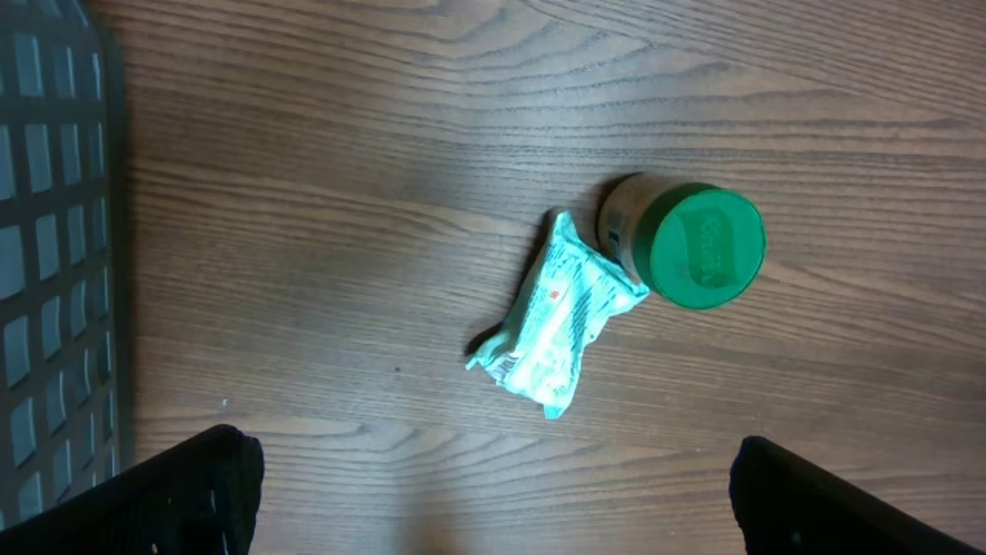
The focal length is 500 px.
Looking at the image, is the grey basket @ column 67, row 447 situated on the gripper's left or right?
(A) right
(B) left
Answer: (B)
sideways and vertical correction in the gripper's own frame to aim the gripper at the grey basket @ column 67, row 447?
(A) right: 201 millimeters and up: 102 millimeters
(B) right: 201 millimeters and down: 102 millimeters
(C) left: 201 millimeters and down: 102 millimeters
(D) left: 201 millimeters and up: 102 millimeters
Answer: (C)
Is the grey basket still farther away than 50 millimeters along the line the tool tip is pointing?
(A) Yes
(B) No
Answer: (A)
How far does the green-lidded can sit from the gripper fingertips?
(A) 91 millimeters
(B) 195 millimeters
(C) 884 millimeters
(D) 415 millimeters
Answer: (B)
